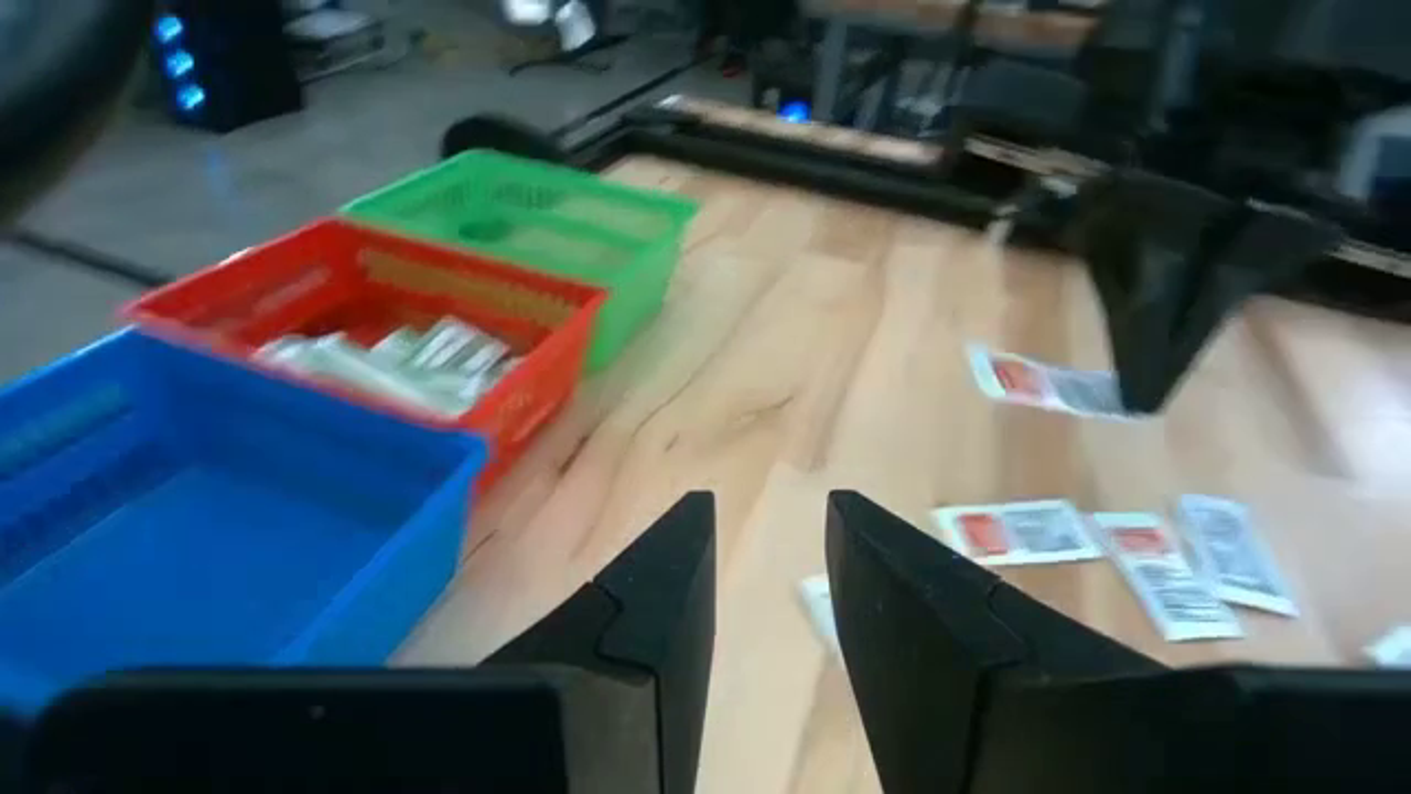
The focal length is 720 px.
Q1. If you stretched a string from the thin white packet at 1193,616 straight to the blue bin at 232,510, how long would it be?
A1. 35.9 cm

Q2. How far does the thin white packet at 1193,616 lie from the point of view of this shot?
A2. 26.4 cm

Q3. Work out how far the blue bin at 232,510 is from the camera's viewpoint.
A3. 26.0 cm

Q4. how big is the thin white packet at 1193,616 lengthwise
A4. 5.9 cm

